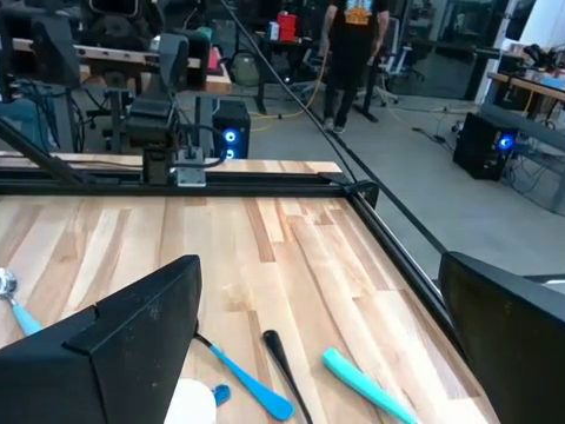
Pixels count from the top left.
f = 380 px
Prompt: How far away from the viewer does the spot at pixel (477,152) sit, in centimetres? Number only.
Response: 336.9

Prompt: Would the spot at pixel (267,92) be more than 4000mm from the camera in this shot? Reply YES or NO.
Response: YES

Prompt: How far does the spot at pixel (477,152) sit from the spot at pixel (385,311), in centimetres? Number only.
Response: 335.5

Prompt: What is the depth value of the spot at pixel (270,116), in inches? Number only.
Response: 164.6

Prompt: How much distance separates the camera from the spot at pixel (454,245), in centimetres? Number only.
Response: 234.9

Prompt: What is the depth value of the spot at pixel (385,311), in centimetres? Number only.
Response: 50.0

